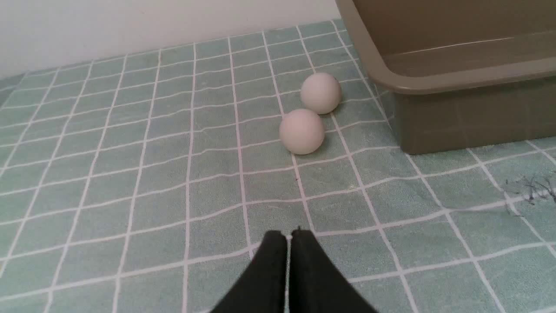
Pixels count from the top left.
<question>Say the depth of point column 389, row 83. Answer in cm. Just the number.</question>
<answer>25.9</answer>
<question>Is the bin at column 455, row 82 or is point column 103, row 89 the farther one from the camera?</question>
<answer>point column 103, row 89</answer>
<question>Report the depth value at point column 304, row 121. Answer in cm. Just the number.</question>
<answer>33.4</answer>
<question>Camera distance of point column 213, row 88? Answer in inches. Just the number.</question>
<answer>18.0</answer>
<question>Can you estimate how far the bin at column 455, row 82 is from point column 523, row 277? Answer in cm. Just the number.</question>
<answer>12.8</answer>
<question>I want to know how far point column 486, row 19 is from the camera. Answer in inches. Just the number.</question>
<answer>17.0</answer>
